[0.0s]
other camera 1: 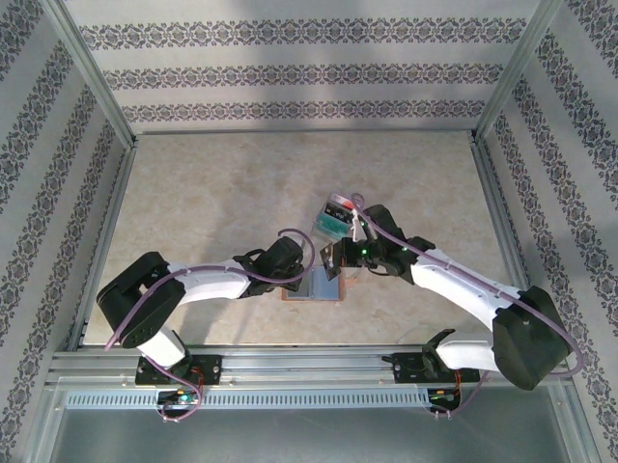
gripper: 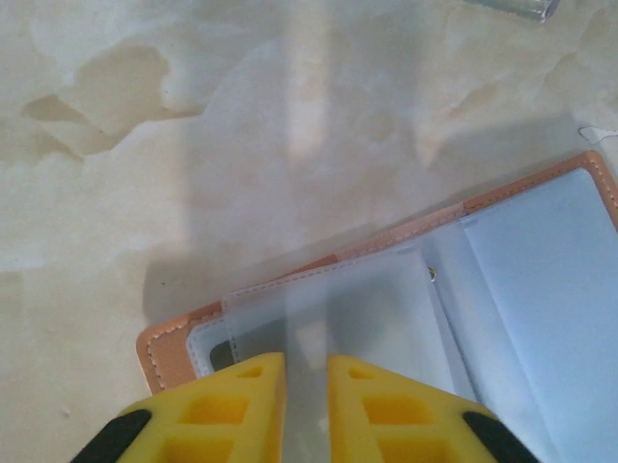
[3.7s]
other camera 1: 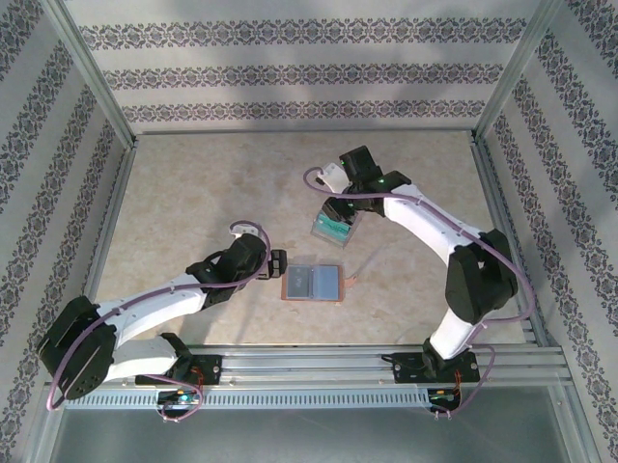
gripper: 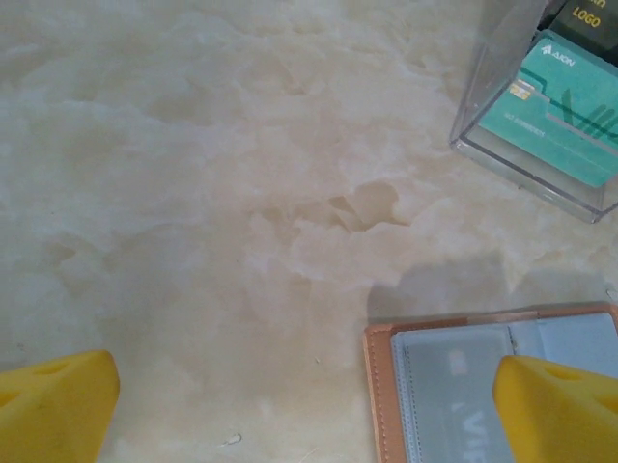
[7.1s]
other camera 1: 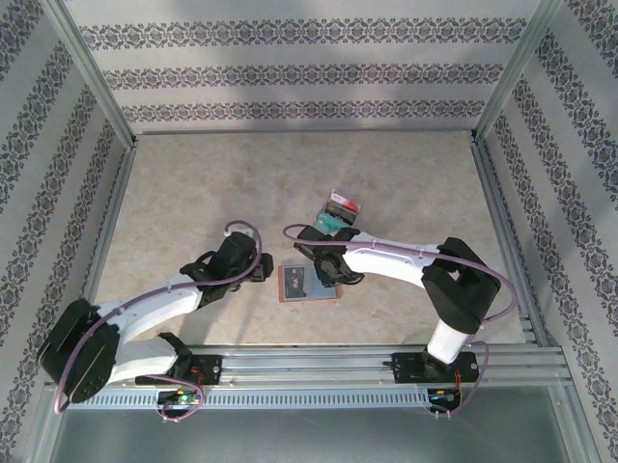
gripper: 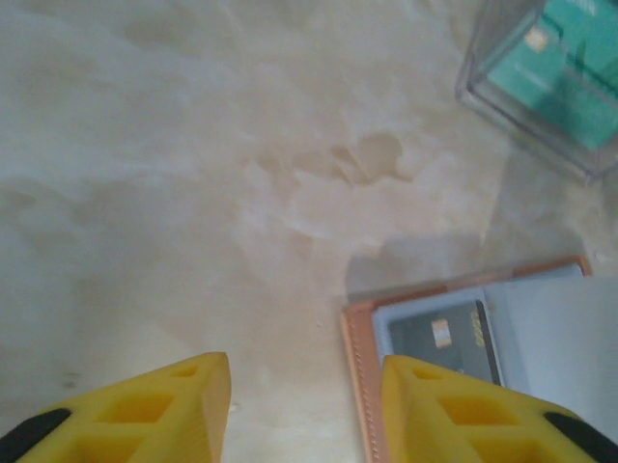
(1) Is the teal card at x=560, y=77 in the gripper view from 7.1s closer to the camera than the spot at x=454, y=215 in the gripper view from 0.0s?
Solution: No
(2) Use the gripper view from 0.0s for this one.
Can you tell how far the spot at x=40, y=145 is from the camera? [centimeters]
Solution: 10.1 centimetres
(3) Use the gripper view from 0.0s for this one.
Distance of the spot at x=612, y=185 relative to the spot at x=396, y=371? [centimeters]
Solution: 10.2 centimetres
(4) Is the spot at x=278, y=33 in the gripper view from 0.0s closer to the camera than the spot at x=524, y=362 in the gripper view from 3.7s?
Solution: No
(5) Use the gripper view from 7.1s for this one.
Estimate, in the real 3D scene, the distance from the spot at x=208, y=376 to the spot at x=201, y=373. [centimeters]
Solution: 0.3 centimetres
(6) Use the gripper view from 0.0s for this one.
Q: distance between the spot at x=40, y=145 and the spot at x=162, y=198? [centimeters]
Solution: 3.5 centimetres
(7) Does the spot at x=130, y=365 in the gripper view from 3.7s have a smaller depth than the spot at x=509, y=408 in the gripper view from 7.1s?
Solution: No
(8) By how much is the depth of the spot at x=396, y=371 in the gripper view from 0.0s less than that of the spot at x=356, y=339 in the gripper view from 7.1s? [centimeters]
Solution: 6.3 centimetres
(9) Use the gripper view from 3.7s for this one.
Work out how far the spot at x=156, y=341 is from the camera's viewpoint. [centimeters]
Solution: 16.3 centimetres
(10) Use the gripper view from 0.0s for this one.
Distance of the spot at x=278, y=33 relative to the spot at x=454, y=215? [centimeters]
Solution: 7.9 centimetres
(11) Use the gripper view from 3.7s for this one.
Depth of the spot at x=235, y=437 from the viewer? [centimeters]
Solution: 15.9 centimetres
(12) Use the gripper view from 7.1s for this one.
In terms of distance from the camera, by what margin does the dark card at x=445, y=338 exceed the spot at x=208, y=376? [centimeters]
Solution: 9.4 centimetres
